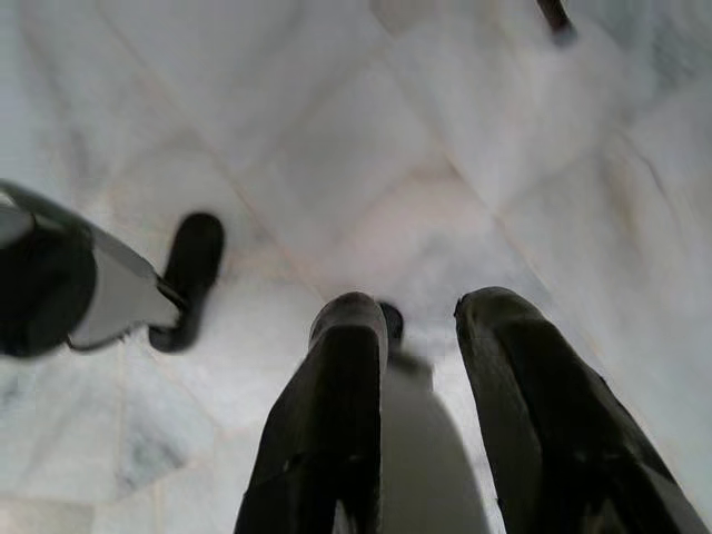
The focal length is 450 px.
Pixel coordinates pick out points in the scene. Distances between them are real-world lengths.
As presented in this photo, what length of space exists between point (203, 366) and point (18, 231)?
0.404 meters

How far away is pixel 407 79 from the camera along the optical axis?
610 mm

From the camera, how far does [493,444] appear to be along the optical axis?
77mm

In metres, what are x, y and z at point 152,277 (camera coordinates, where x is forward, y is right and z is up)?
(0.434, -0.197, -0.016)

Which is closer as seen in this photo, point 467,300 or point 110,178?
point 467,300

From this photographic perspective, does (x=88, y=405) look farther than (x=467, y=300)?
Yes

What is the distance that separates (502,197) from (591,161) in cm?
13.3

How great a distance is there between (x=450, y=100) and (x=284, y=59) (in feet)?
0.769

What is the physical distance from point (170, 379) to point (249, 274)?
192 mm

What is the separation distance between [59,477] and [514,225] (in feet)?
2.497

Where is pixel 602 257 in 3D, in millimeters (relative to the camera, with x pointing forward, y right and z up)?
(611, 340, 5)

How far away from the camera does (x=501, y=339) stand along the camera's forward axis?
0.074 metres

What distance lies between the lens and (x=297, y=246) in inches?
24.57

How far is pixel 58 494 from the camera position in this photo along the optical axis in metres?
0.669

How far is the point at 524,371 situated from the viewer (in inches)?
2.60

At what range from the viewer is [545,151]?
61.2cm

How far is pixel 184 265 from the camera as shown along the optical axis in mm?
599

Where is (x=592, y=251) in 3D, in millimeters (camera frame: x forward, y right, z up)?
(611, 326, 13)

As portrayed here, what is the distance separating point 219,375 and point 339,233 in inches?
10.52

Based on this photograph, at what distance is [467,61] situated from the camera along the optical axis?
604 mm

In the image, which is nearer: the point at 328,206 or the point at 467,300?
the point at 467,300
